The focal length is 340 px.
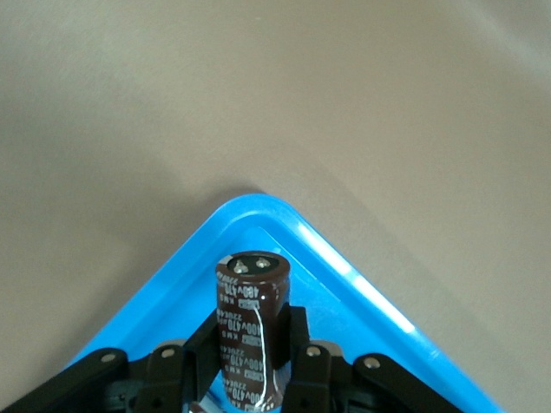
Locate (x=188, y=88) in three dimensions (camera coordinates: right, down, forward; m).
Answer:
(-0.061, -0.084, 0.238)

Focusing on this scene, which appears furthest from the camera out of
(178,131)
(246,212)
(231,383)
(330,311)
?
(330,311)

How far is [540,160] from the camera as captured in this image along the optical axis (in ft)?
0.927

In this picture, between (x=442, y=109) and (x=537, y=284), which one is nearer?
(x=442, y=109)

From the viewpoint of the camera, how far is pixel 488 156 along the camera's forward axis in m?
0.275

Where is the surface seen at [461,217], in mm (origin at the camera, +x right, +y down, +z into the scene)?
(153, 9, 275)

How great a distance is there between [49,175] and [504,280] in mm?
364

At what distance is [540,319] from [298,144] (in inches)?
10.42

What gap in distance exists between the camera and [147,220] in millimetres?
238

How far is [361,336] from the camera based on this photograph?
0.868 ft

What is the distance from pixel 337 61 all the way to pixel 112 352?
0.235 m

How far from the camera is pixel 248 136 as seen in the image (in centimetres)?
24.6

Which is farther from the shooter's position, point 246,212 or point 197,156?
point 197,156

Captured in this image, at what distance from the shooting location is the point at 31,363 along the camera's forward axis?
0.232 meters

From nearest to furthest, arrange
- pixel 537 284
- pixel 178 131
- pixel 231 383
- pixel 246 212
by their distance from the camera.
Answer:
pixel 231 383, pixel 246 212, pixel 178 131, pixel 537 284

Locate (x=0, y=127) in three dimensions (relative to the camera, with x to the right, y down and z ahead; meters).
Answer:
(-0.181, -0.052, 0.221)

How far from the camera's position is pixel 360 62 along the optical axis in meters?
0.256

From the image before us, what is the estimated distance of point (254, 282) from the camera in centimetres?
12.2

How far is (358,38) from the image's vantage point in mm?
255

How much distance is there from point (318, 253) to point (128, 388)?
0.472 ft

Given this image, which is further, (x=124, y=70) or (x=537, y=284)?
(x=537, y=284)

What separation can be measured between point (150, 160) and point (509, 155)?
0.942ft

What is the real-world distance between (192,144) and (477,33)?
24.3 centimetres
